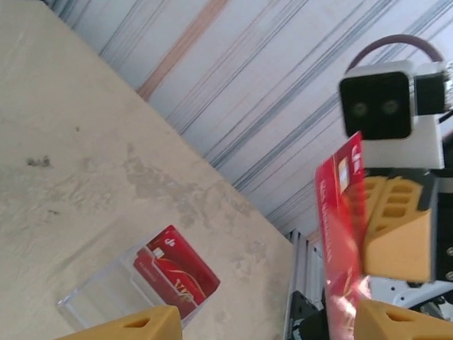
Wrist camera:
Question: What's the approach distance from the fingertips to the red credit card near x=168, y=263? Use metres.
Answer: 0.247 m

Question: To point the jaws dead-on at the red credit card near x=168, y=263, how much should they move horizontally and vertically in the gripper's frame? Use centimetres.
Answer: 10.9 cm to the left / 17.5 cm down

